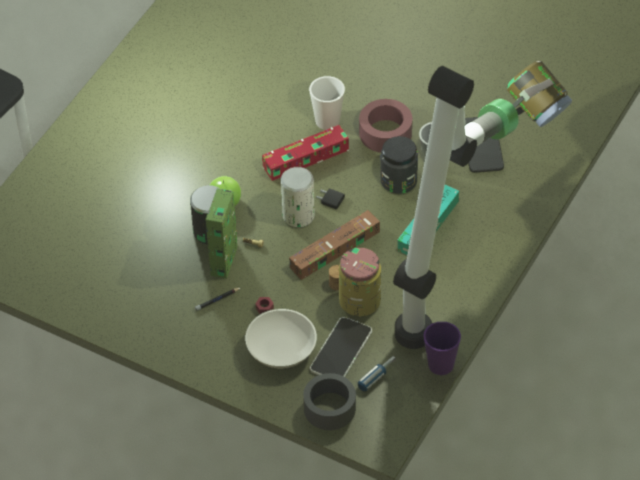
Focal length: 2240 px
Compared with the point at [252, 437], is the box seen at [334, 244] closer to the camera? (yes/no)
yes
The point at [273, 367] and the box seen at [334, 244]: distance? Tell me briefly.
Best guess: 0.32 m.
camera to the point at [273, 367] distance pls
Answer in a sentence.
It's 4.39 m away.
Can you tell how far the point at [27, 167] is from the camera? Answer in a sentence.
The point at [27, 167] sits about 4.77 m away.
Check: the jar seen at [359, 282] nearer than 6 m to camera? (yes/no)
yes
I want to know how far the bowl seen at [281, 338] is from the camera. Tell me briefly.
About 4.46 m.
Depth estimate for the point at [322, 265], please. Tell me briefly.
Depth: 4.58 m.
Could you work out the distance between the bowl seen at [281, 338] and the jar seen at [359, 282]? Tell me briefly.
0.20 m or so.
